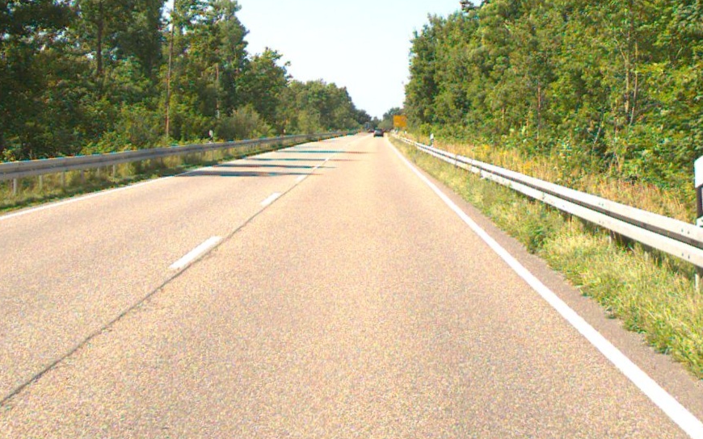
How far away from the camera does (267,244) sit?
1733cm

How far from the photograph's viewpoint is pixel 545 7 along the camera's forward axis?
183 ft

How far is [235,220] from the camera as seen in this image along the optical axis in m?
21.3

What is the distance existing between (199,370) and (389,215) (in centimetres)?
1484

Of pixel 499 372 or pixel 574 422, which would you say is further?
pixel 499 372

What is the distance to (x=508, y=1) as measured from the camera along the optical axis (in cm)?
6623

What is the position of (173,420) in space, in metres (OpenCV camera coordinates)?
(-0.93, 1.00, 6.94)

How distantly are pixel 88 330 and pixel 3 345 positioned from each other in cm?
86

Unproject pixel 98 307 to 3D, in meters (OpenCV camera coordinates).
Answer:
(-2.14, 0.71, 11.17)

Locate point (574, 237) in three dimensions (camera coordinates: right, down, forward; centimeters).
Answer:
(258, 20, 1506)

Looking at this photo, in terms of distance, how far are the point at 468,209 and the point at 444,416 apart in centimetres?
1802

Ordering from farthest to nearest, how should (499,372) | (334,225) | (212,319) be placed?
(334,225), (212,319), (499,372)

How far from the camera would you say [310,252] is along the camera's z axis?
16.1 metres

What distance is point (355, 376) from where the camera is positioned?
8.31m

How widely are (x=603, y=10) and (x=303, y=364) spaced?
85.2ft

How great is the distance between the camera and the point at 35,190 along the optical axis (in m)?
27.6

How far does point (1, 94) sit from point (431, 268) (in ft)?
95.4

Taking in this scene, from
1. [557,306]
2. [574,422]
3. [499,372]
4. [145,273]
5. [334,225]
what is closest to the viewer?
[574,422]

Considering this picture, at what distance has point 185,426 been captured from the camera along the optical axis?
6.83m

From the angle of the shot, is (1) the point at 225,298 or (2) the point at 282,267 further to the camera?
(2) the point at 282,267

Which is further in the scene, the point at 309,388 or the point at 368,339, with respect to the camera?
the point at 368,339

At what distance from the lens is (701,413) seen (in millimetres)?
7166

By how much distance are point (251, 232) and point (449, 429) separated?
1214 cm
